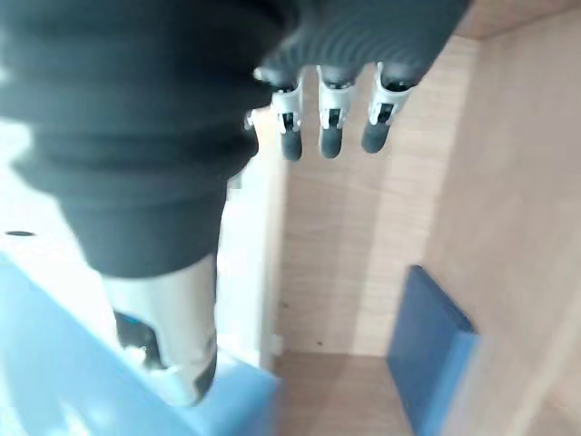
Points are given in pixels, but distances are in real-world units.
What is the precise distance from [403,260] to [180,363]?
0.494 meters

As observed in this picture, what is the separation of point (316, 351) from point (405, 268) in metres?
0.237

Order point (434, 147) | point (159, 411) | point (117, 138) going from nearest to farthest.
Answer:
point (117, 138) → point (159, 411) → point (434, 147)

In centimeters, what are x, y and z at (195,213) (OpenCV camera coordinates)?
(-1.8, -0.4, 6.2)

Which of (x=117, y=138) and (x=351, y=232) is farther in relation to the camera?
(x=351, y=232)

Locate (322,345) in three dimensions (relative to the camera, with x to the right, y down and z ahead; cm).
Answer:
(9.0, 22.5, 56.7)

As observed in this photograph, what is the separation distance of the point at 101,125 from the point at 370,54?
71mm

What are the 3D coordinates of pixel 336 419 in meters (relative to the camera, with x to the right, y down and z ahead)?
(0.090, 0.285, 0.438)

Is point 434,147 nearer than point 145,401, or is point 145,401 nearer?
point 145,401

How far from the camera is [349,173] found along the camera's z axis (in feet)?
1.498

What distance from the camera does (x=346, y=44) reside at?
0.075 m

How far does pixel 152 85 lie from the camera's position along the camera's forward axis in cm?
4.5

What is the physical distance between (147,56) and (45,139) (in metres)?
0.023

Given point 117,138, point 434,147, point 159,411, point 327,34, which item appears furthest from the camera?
point 434,147

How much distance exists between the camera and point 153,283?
2.61 inches

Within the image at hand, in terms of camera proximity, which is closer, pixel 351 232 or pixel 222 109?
pixel 222 109

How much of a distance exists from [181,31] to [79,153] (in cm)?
2.6

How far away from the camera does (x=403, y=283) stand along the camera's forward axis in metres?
0.519

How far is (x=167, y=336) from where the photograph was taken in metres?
0.074

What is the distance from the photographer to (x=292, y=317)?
1.787ft

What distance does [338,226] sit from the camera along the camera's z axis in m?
0.487

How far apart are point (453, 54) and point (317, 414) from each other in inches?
22.24

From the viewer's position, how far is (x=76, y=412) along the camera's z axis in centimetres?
16.5
